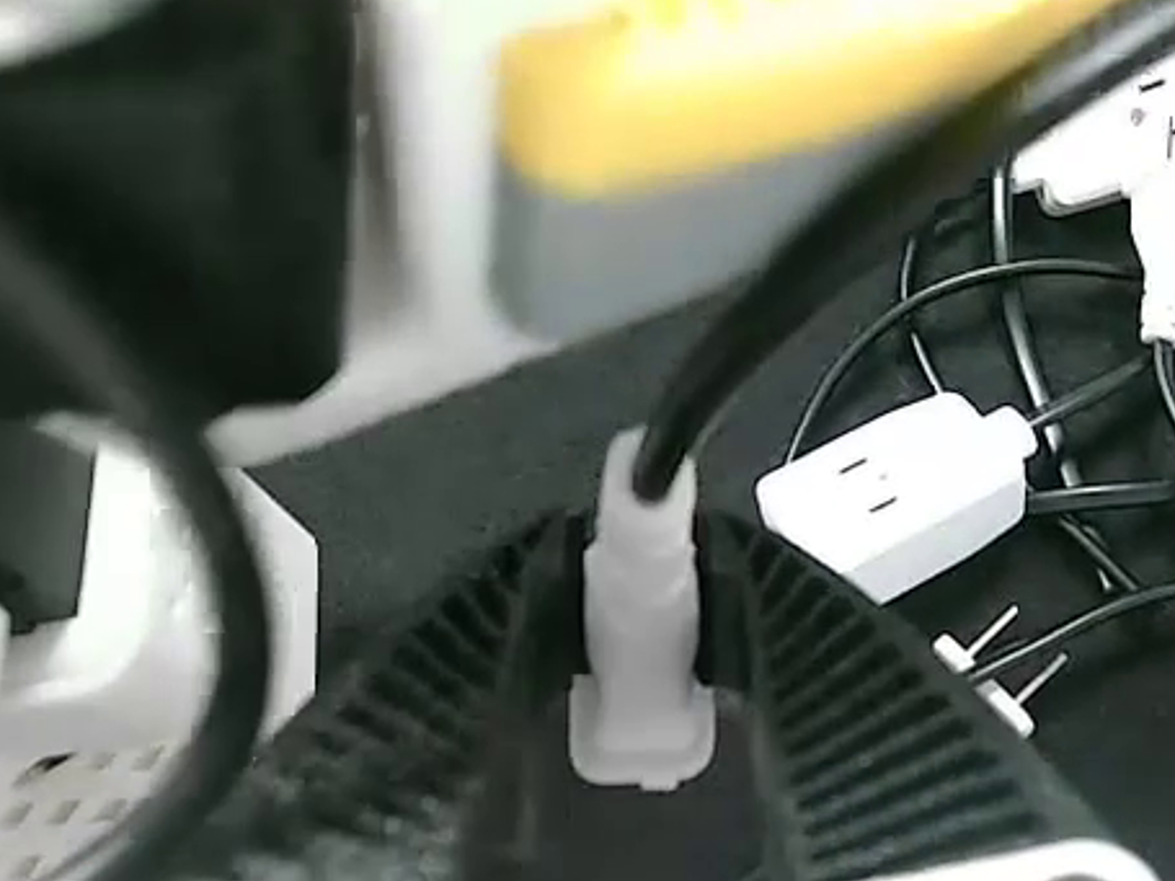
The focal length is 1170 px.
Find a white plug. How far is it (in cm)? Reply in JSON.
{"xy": [636, 670], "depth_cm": 12.2}
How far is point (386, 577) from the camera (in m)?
0.248
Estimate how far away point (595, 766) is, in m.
0.130
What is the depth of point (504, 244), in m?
0.064
